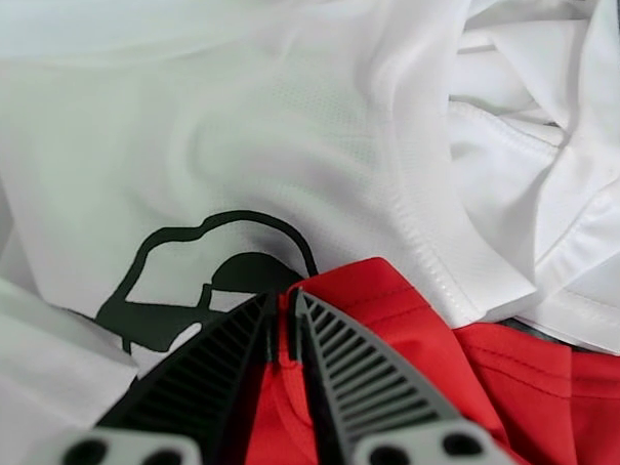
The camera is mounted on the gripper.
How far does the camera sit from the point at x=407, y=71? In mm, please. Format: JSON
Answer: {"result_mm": 143}
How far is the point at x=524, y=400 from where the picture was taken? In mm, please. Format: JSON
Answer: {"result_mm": 174}
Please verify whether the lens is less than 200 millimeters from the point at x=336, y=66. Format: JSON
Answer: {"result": true}
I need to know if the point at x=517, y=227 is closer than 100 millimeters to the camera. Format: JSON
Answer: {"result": false}
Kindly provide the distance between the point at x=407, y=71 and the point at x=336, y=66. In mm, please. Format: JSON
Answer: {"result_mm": 22}
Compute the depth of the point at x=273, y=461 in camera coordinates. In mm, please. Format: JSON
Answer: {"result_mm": 161}
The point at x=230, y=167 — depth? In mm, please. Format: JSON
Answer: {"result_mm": 140}
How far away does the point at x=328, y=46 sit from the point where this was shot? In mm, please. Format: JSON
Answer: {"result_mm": 142}
